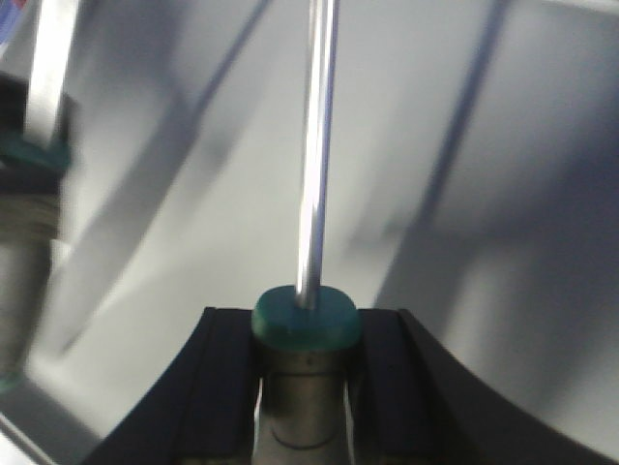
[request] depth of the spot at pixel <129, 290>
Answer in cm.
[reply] 21.5 cm
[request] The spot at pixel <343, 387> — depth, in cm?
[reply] 10.7 cm
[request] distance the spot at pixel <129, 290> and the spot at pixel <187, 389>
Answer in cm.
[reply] 14.4 cm
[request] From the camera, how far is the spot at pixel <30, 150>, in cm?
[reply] 16.6 cm
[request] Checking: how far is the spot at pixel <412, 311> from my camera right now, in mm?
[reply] 174 mm
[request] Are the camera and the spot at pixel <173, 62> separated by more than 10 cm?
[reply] Yes
